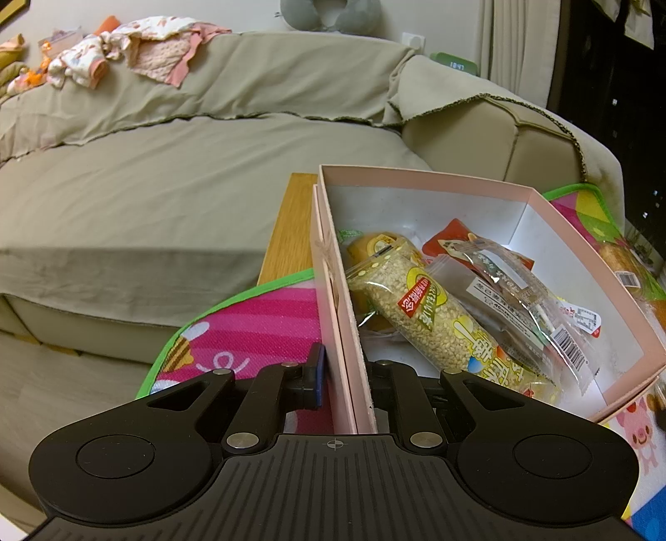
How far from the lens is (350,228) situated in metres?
0.22

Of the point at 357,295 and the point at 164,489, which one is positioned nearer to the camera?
the point at 164,489

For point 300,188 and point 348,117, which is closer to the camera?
point 300,188

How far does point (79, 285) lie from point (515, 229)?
0.65 metres

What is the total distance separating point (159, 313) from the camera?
0.47 m

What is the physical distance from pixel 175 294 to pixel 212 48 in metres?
0.73

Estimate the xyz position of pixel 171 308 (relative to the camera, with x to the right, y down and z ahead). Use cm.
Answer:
(-26.7, 5.4, 45.8)

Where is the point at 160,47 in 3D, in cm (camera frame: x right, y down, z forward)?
(-52.0, -67.7, 63.1)

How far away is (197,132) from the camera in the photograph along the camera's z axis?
649 millimetres

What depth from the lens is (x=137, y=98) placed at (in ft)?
2.35

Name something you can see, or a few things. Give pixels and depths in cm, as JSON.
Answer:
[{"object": "big sofa", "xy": [175, 175], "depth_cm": 48.1}]

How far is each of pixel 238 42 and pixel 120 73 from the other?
40.2cm

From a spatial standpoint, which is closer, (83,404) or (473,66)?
(83,404)

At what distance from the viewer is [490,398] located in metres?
0.07

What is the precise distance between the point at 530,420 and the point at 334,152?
61.1 cm

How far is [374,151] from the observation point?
0.64 metres

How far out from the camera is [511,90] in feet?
2.07

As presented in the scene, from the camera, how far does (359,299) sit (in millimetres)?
147
